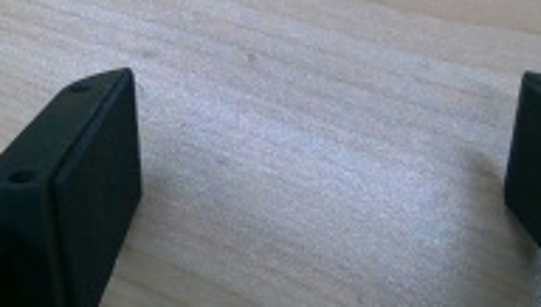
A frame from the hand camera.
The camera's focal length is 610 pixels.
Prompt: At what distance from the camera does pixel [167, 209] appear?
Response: 0.106 m

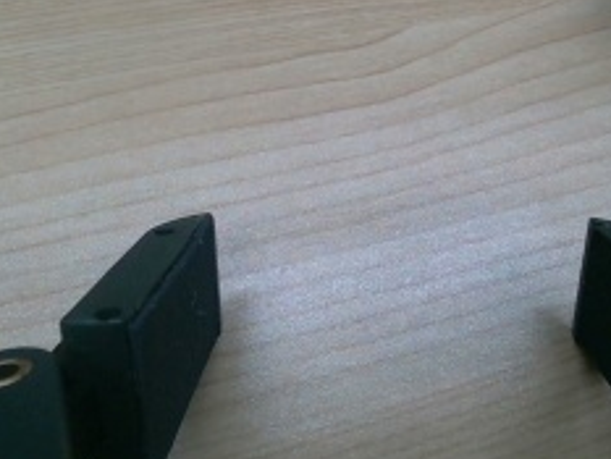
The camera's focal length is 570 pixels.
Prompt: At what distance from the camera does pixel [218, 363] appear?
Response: 0.107 m

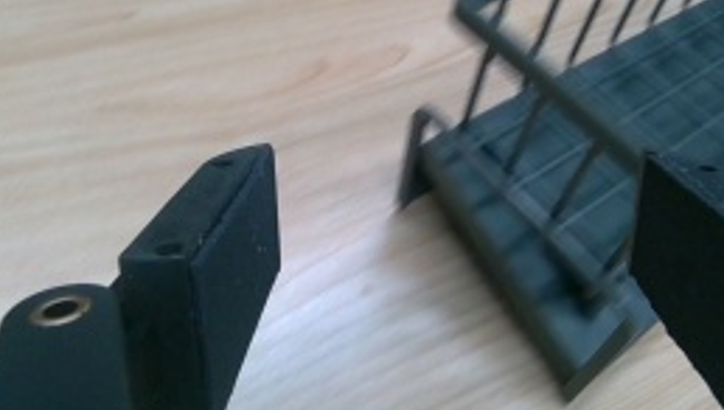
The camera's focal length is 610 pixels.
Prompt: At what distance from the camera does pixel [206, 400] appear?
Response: 0.072 m

